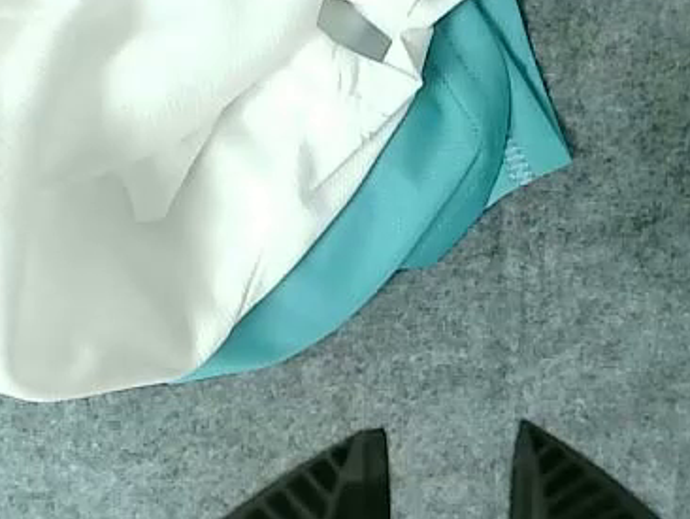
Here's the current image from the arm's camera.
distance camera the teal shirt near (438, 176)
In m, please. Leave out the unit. 0.227
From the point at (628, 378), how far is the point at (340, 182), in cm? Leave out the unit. 10.1
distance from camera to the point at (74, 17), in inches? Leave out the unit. 7.9
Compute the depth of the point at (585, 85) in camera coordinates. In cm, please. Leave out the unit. 24.3
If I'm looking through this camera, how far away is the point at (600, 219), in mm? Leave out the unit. 242
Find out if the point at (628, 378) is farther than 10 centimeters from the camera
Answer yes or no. Yes
